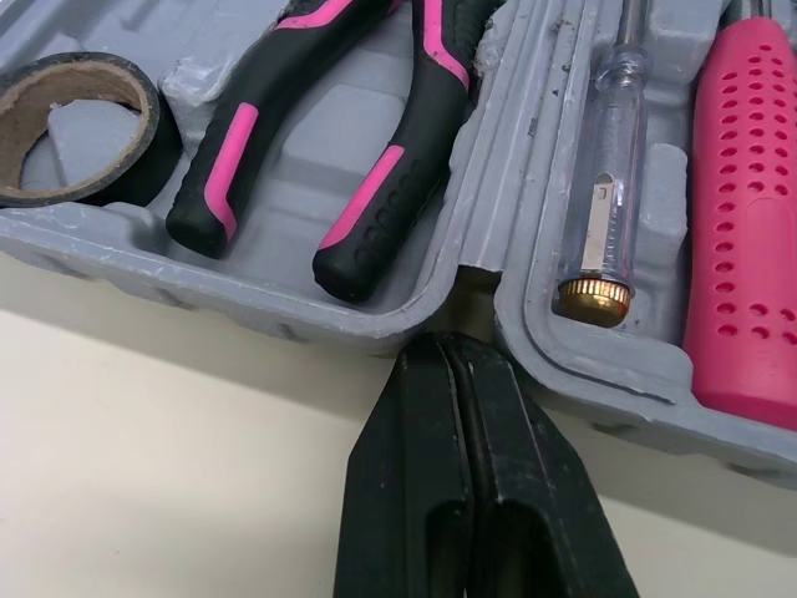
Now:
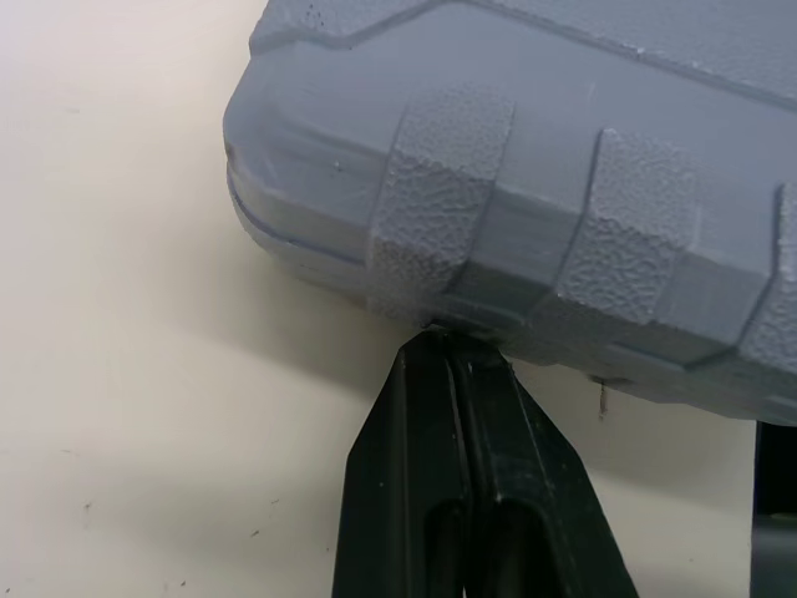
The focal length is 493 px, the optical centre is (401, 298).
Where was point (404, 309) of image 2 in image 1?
moved
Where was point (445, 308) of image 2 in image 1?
moved
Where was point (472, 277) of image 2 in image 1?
moved
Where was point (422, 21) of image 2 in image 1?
out of view
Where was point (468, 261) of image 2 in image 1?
moved
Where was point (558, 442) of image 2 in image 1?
on the gripper
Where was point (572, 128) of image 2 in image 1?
out of view
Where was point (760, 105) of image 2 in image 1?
out of view
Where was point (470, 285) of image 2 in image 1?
moved
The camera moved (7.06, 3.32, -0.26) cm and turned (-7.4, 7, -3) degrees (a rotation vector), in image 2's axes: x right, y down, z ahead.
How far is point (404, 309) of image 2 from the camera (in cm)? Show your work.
In image 1: it moved, so can't triangulate
Estimated depth ≈ 8.0 cm
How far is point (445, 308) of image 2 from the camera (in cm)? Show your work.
In image 1: it moved, so can't triangulate
Estimated depth ≈ 7.3 cm
